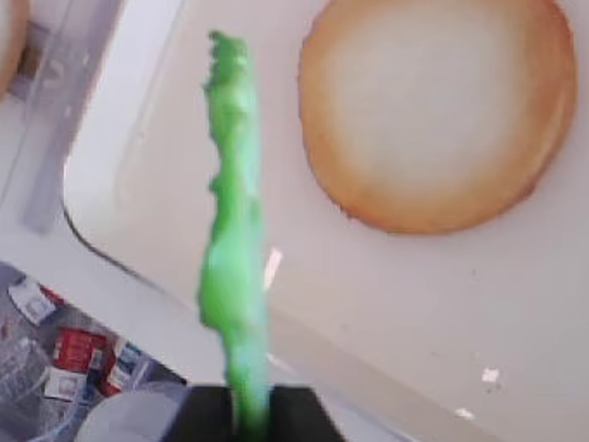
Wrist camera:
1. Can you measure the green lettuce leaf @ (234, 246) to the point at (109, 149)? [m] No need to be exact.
Roughly 0.25 metres in a straight line.
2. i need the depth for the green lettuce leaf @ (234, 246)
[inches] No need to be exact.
Around 5 inches.
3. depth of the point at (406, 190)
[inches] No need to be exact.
I'd say 12 inches.
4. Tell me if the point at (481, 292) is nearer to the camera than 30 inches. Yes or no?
yes
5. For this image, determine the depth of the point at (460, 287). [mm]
Maybe 310 millimetres.
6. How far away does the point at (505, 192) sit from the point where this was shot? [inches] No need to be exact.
The camera is 12 inches from the point at (505, 192).
